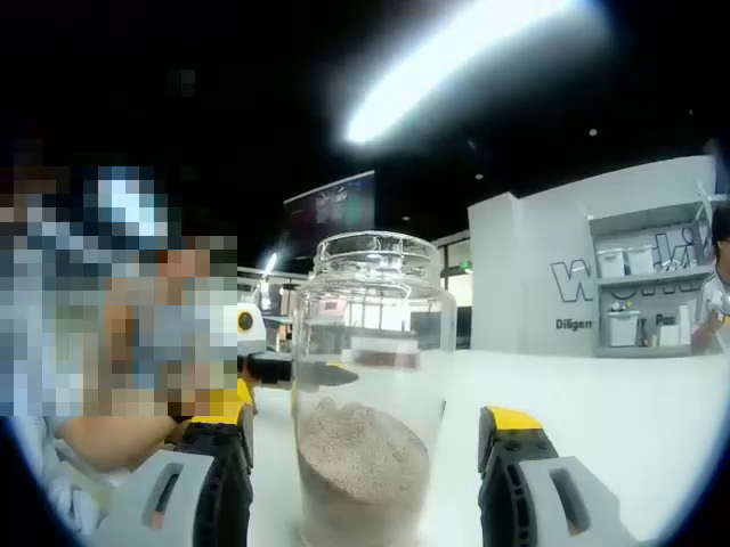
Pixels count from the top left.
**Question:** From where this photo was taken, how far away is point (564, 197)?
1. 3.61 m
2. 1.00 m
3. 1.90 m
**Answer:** 3. 1.90 m

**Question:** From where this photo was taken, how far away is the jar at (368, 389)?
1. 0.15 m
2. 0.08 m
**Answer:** 2. 0.08 m

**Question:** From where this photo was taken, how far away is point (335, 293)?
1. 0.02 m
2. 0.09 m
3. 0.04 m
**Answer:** 2. 0.09 m

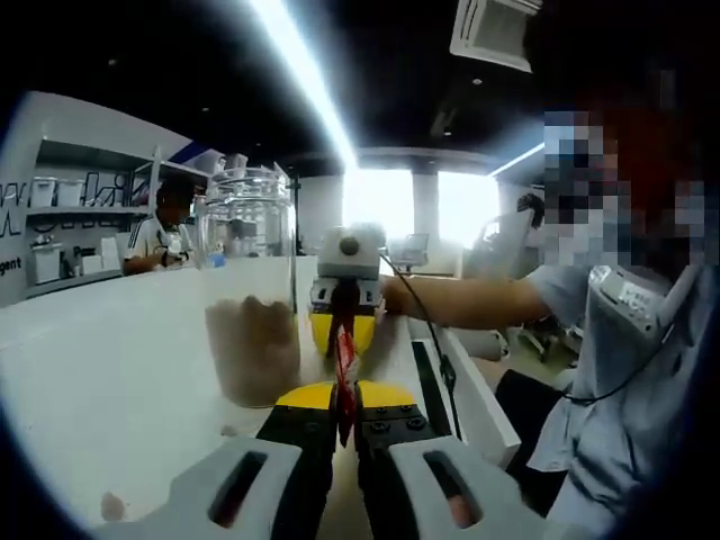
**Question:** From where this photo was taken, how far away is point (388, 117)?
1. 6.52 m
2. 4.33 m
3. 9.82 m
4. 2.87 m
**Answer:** 4. 2.87 m

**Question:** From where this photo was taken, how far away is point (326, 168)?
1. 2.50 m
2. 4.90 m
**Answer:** 2. 4.90 m

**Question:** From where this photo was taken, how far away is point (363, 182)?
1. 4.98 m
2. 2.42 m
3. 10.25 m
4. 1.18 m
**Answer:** 1. 4.98 m

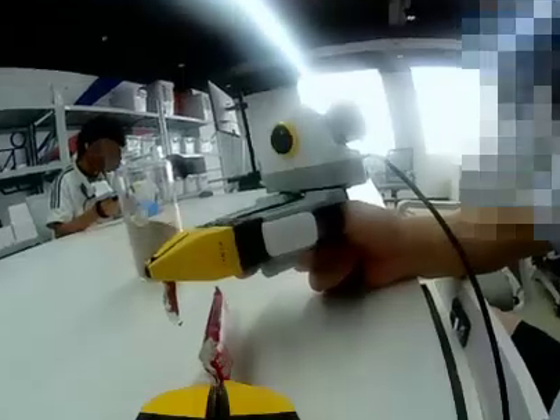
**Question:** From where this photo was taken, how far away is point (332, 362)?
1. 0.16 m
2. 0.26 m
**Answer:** 1. 0.16 m

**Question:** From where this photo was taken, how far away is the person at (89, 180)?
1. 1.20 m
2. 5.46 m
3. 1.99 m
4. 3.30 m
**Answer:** 1. 1.20 m

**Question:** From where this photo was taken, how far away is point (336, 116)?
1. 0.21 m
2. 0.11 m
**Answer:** 1. 0.21 m

